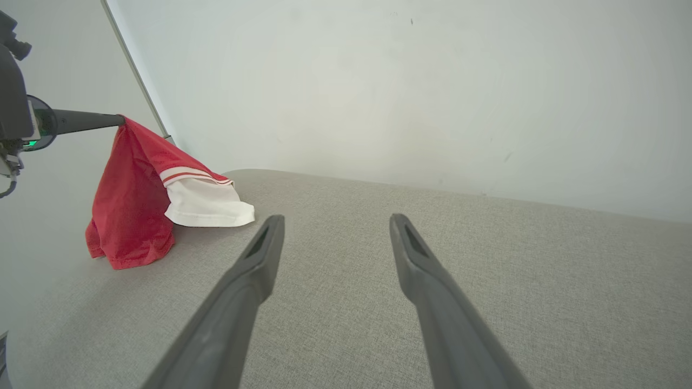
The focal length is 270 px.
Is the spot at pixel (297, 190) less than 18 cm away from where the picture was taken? no
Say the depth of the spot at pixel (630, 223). 28.8 cm
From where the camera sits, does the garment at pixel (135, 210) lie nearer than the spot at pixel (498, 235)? no
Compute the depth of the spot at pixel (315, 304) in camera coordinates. 24.9 cm
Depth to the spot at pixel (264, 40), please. 59.4 cm
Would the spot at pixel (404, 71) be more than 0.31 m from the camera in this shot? yes
